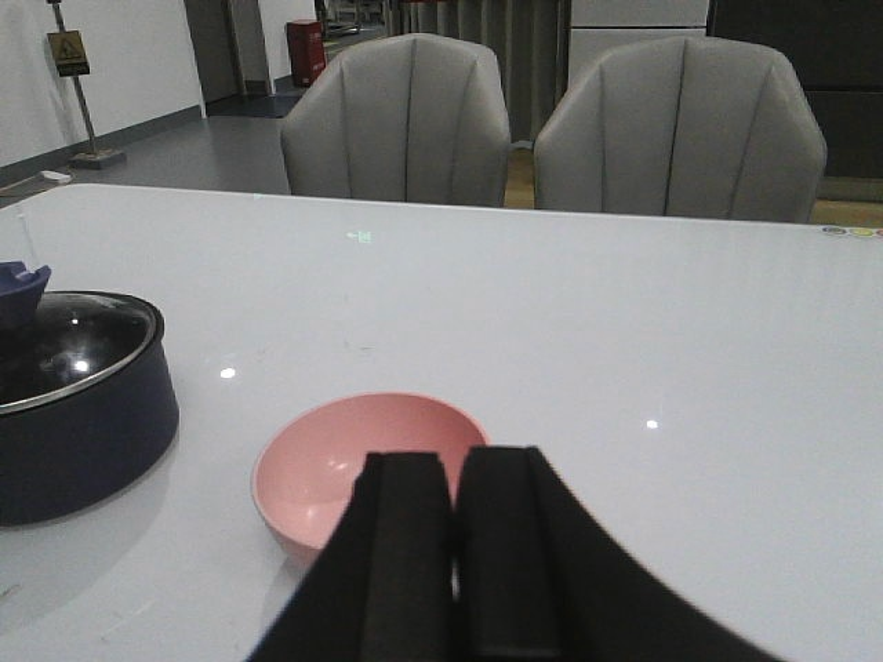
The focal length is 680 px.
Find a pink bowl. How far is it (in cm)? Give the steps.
Location: (305, 475)
Edge pixels: (260, 510), (464, 413)
Apparent size = √((464 - 260)² + (510 - 413)²) = 226 px
Physical size ≈ 13.0 cm
Depth = focal length × physical size / apparent size = 680 × 13.0 / 226 = 39.1 cm
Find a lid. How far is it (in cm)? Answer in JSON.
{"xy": [84, 337], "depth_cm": 44.9}
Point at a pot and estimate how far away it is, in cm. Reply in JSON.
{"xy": [87, 396], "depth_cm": 40.1}
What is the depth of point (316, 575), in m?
0.079
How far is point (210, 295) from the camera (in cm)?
71.9
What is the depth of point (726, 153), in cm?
120.1
